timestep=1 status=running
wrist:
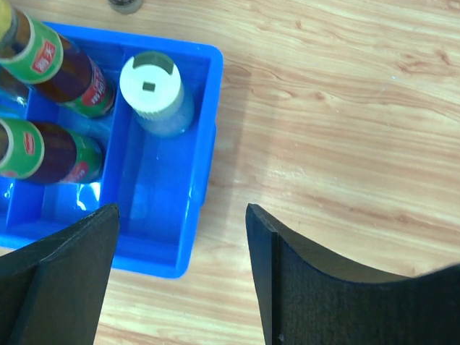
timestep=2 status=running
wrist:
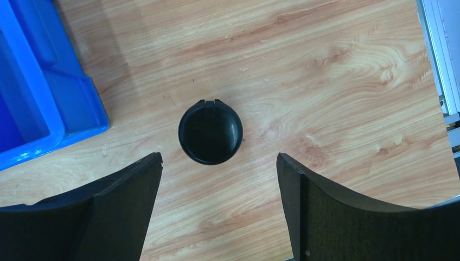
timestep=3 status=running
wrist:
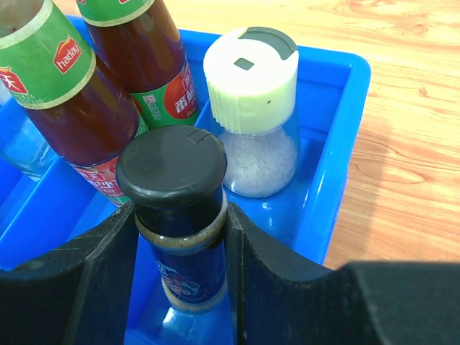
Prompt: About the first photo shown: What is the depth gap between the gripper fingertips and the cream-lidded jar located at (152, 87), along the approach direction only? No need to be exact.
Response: 0.12 m.

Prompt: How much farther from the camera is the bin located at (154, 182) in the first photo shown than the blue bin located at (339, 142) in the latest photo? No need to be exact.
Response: 0.19 m.

